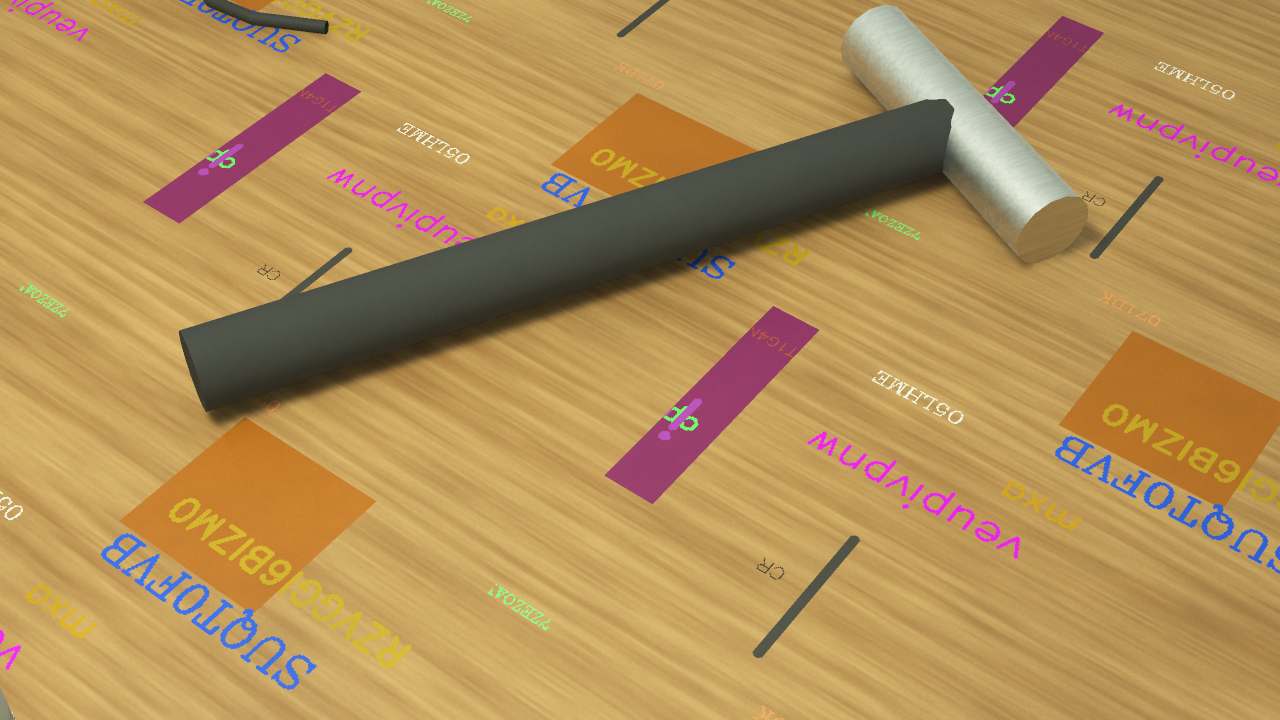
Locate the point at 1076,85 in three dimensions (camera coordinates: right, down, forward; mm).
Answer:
(155, -97, 642)

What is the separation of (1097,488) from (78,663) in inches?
11.15

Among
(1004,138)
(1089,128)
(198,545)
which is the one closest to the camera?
(198,545)

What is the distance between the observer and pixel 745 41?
25.88 inches

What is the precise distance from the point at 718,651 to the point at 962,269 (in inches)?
6.59

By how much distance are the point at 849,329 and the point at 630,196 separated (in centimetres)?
7.9

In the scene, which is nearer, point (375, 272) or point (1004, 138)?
point (375, 272)

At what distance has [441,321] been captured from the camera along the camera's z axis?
538 millimetres

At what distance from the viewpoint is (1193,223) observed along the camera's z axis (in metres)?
0.593

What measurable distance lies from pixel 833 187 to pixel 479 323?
0.121 m

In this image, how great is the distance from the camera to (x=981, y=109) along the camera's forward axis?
1.936 ft

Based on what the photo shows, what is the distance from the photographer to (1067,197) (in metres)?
0.562

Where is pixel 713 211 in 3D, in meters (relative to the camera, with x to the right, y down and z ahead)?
(0.023, -0.046, 0.563)

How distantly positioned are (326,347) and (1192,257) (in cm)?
27.6

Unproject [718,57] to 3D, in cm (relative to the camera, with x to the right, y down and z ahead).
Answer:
(2.8, -10.9, 65.1)

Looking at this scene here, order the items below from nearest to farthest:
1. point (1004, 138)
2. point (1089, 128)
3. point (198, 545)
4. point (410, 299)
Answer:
point (198, 545) < point (410, 299) < point (1004, 138) < point (1089, 128)

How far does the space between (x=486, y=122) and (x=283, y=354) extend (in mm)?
140

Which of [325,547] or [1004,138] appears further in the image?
[1004,138]

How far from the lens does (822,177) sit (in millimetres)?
575

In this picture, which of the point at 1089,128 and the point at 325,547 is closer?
the point at 325,547

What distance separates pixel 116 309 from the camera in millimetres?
560

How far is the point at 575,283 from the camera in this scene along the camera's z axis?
0.554 meters

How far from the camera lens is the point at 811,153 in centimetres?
57.6
